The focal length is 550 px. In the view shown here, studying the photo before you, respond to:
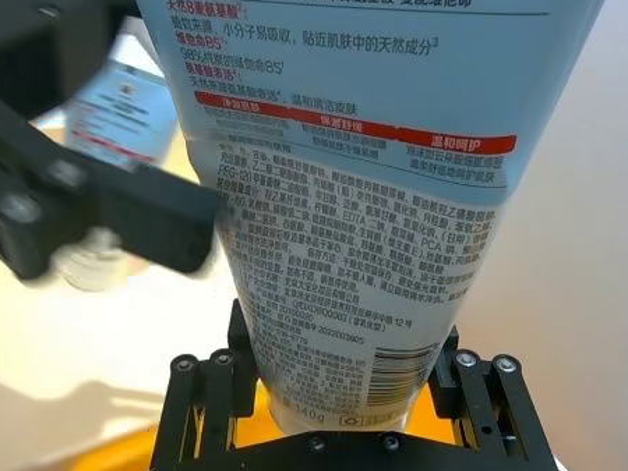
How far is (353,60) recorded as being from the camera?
0.076 metres

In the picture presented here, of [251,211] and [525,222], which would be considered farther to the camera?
[525,222]

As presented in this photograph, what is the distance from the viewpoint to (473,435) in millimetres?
135

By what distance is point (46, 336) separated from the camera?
1.206 feet

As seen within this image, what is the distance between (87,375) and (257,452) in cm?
27.7

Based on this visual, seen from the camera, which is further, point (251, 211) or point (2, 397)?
point (2, 397)

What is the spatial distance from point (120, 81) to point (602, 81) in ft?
0.882

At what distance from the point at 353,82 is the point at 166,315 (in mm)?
362

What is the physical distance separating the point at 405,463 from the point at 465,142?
0.232 feet

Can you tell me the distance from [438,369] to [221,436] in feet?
0.201

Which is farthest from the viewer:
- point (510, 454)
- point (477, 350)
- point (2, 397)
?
point (477, 350)

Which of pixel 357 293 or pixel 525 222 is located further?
pixel 525 222

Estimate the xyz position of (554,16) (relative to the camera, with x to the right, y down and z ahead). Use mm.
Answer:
(30, -27, 67)

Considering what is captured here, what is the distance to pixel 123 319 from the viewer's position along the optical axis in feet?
1.304

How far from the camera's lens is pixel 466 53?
7.2 centimetres

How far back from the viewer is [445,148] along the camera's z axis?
0.274ft

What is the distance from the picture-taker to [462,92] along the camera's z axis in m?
0.076

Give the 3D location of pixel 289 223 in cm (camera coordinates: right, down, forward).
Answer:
(-0.5, -0.2, 10.5)

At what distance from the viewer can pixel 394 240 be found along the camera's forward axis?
10.0 centimetres

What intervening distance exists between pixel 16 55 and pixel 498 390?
0.454 feet

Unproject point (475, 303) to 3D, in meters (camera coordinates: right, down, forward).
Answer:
(0.110, 0.046, 0.378)

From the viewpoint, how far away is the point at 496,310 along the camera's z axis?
1.201 feet

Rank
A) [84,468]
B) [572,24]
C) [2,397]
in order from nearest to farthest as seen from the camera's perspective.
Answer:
1. [572,24]
2. [84,468]
3. [2,397]
